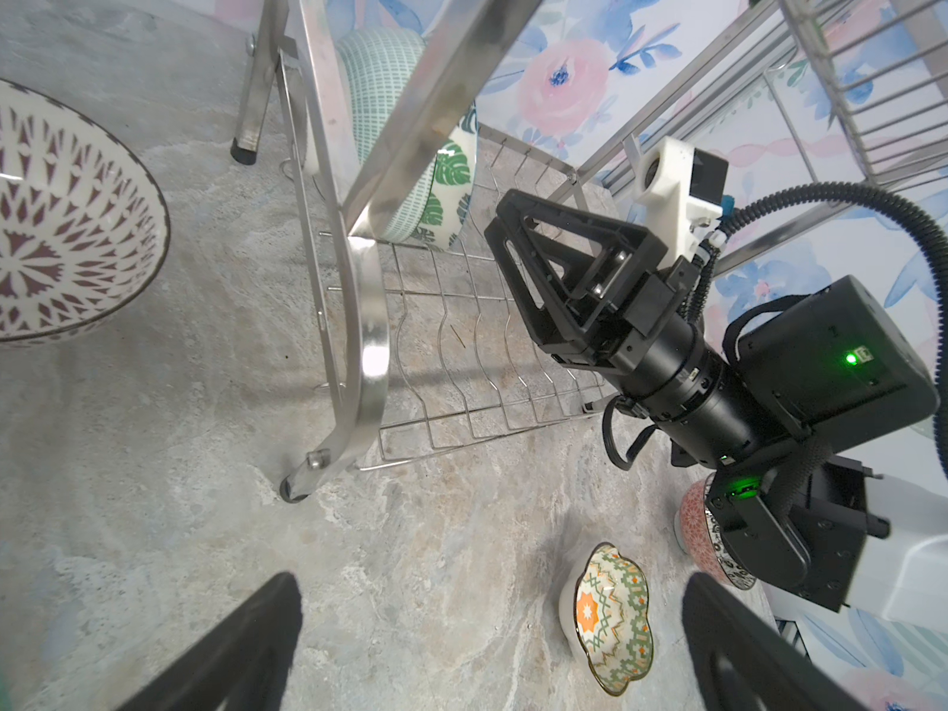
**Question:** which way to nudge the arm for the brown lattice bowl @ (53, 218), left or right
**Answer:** left

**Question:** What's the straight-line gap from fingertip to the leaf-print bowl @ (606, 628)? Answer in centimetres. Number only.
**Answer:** 31.9

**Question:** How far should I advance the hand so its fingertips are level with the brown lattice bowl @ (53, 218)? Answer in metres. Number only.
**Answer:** 0.150

